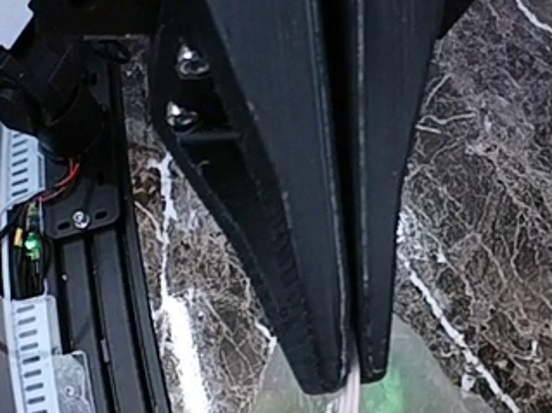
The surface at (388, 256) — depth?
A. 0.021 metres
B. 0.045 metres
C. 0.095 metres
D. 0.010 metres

C.

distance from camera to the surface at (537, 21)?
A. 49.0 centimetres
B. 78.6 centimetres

A.

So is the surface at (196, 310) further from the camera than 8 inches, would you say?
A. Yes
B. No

A.

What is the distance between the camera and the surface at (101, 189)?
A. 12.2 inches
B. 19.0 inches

B.

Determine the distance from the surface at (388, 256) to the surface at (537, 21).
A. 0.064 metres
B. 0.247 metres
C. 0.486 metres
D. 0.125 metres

C.

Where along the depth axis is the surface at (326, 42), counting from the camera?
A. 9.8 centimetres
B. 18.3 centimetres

A.

